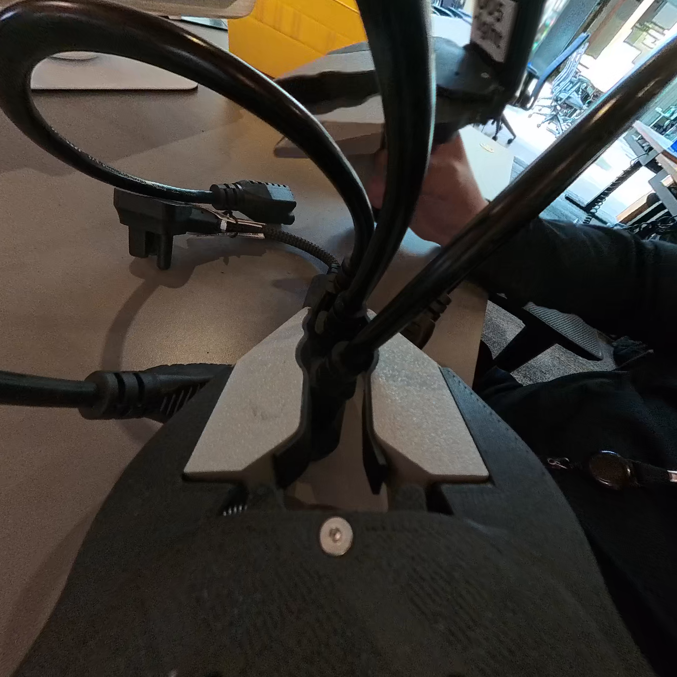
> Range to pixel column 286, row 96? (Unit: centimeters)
7.2 cm.
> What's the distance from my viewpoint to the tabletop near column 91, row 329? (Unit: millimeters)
155 mm.
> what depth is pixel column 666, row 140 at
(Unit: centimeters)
248.1 cm.
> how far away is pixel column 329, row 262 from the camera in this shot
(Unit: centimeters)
23.7 cm.
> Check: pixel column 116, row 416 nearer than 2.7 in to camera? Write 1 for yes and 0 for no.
0
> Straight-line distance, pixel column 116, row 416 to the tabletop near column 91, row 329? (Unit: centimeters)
8.4 cm.
